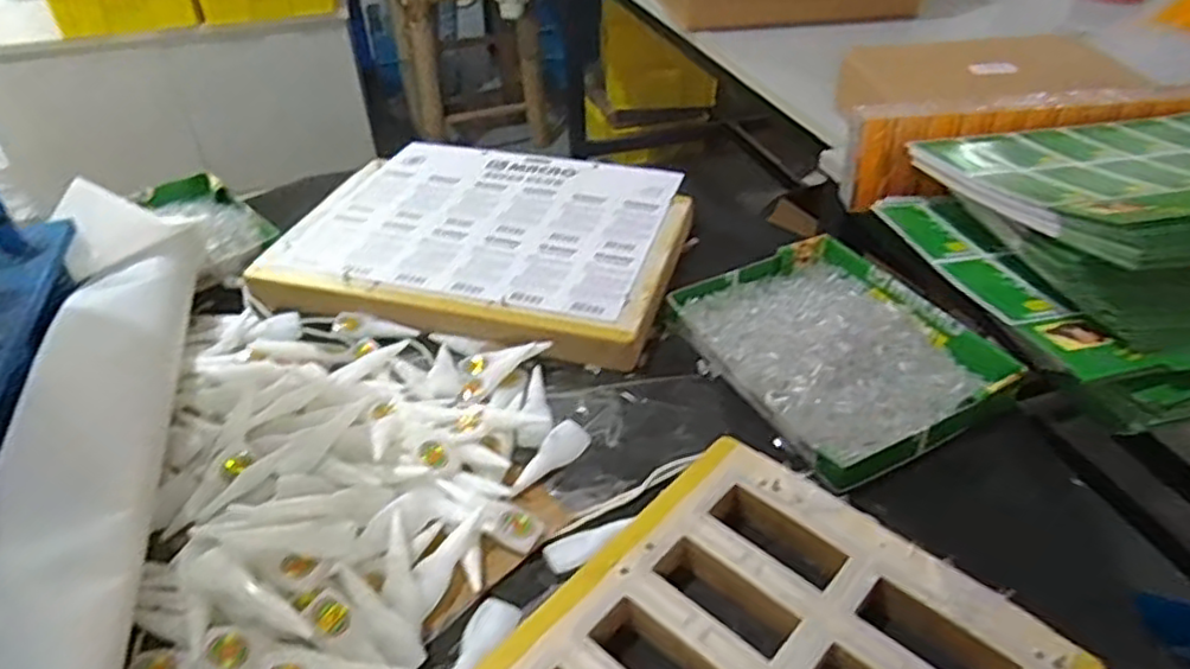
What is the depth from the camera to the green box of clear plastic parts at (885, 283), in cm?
71.3
